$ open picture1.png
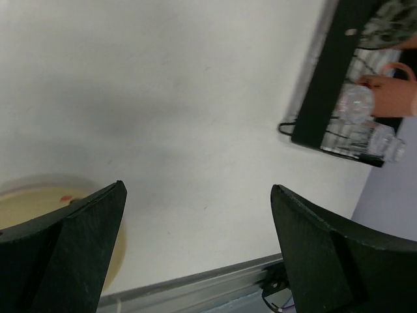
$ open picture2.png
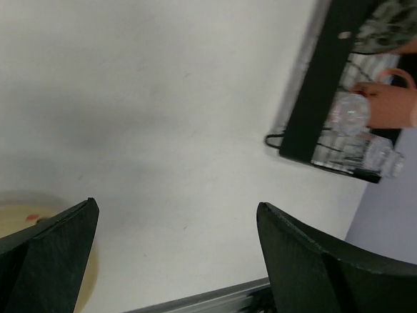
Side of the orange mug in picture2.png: right.
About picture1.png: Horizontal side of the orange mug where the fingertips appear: left
